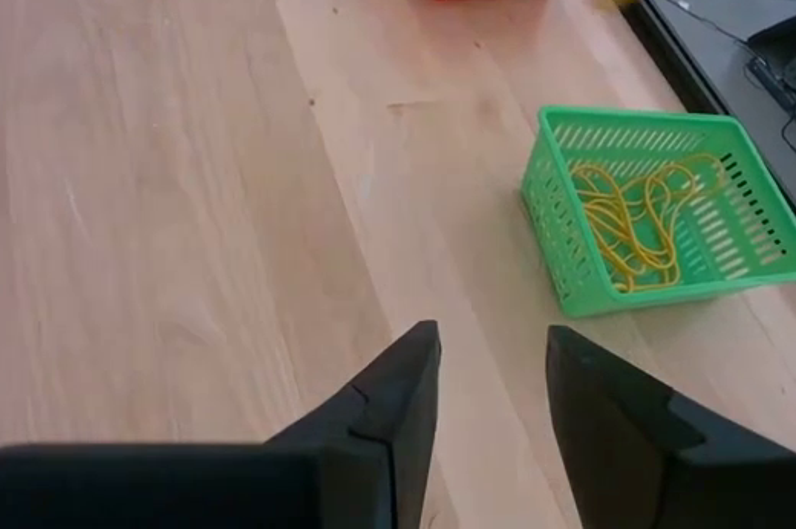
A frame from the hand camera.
The green basket less wide than 6 cm?
[a] Yes [b] No
Answer: b
